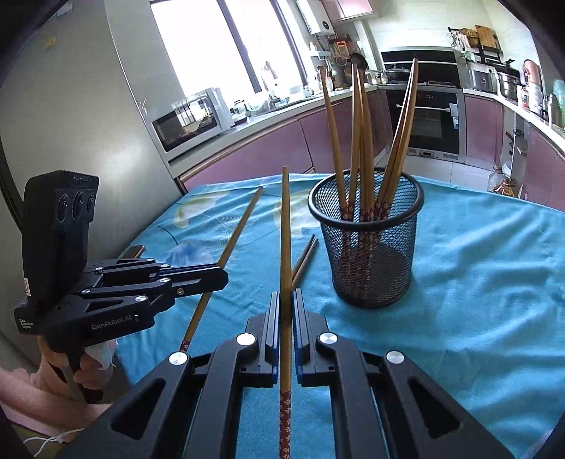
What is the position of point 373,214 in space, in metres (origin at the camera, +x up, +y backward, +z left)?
(0.025, -0.173, -0.077)

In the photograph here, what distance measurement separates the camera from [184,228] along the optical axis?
17.18 inches

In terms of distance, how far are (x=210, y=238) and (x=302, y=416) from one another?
311mm

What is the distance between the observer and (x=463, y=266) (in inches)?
6.63

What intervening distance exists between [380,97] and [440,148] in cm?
81.9

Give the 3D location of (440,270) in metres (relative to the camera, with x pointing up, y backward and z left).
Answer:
(-0.026, -0.179, -0.161)

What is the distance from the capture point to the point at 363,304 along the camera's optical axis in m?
0.18

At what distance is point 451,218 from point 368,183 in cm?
15.8

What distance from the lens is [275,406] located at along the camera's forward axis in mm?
139

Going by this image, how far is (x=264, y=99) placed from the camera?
1.37m

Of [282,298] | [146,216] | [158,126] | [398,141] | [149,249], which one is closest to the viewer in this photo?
[282,298]

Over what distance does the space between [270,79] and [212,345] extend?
1.70 m

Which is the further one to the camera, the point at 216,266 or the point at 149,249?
the point at 149,249

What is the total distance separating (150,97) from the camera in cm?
89.0

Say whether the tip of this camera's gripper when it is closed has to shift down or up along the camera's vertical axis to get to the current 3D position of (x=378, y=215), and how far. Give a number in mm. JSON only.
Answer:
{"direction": "up", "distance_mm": 61}

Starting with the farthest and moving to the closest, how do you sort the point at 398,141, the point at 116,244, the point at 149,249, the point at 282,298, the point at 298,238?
the point at 116,244 > the point at 149,249 > the point at 298,238 > the point at 398,141 > the point at 282,298

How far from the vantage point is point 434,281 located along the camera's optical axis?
0.569ft

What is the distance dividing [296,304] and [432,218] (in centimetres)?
23.7

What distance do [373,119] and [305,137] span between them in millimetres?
1155

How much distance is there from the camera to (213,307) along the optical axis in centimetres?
24.5

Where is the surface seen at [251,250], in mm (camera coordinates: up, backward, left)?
(-8, -305, 45)

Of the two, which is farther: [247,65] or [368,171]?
[247,65]

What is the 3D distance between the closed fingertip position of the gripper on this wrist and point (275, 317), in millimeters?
33

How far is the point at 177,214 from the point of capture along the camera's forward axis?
517 mm

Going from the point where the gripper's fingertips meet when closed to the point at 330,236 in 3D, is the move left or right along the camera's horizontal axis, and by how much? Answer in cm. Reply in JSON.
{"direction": "right", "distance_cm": 3.4}

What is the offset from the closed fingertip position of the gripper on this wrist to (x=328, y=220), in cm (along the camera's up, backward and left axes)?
(5.2, -1.0, -2.8)
